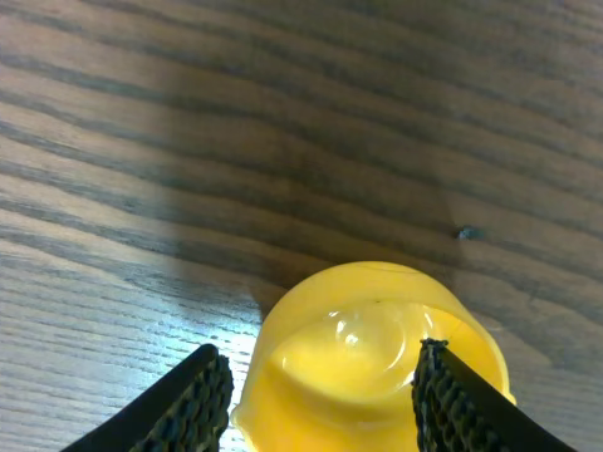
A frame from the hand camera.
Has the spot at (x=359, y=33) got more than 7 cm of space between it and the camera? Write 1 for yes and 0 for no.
1
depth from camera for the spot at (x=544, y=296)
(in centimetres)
13 cm.
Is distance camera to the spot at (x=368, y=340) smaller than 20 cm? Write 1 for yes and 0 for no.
1
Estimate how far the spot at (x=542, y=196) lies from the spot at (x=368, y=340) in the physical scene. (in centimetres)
7 cm.
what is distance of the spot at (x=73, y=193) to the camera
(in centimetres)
12 cm.
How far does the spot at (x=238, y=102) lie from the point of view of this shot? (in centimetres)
12 cm.
